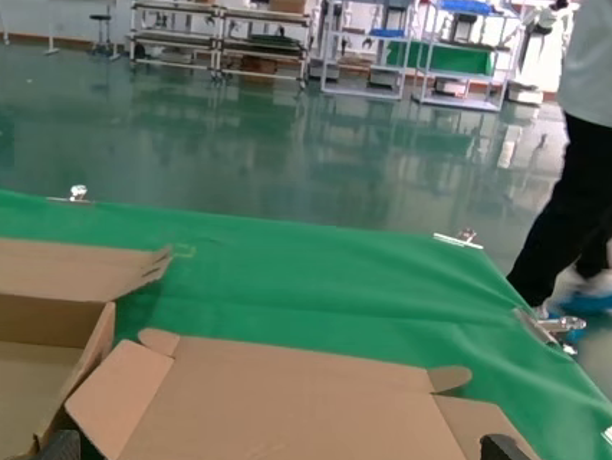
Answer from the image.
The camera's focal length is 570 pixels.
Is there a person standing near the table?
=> Yes, part of a person can be seen at the right side.
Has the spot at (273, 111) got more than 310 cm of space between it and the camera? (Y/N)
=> Y
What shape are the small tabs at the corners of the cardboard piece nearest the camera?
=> The small tabs have rounded ends.
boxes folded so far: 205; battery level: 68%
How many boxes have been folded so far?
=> So far, 205 boxes have been folded.
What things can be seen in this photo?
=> Cardboard boxes, green cloth, metal clips, a person, shelving racks, a stool, shiny floor
